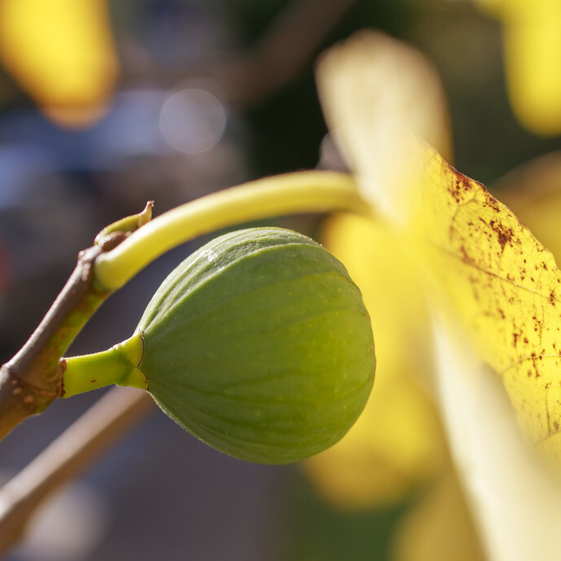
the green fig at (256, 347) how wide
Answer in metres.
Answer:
Looks like 0.036 m.
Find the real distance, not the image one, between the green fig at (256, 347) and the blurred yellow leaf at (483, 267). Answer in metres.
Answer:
About 0.036 m.
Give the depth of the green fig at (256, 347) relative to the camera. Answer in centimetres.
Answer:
Looks like 17.8 cm.
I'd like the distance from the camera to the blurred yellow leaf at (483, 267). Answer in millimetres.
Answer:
Roughly 173 mm from the viewpoint.
